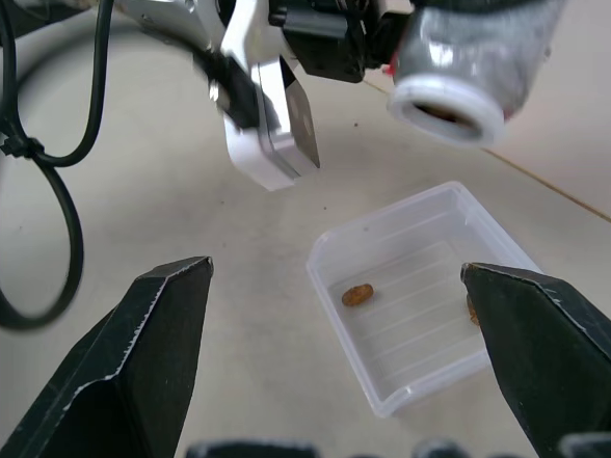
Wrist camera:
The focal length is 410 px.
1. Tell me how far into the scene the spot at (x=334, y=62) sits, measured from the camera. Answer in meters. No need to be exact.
0.17
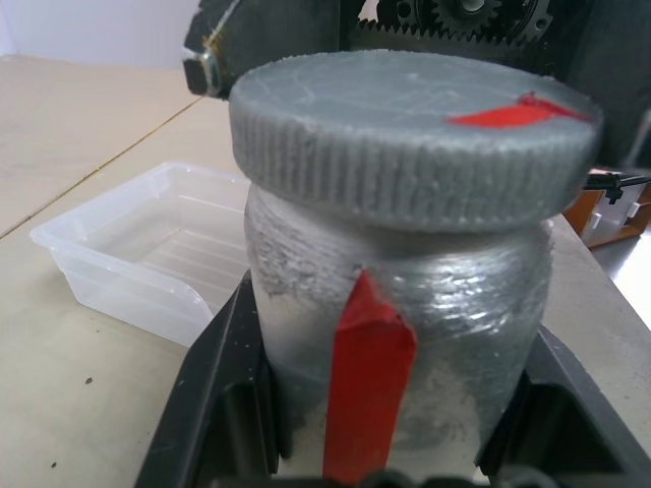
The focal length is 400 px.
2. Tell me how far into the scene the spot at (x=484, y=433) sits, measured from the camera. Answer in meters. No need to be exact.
0.06
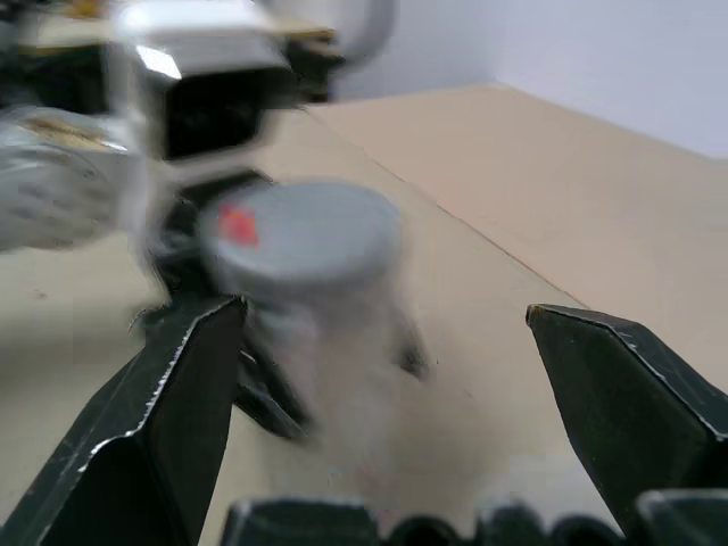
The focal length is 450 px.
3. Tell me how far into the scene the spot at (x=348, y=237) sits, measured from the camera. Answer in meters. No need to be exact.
0.11
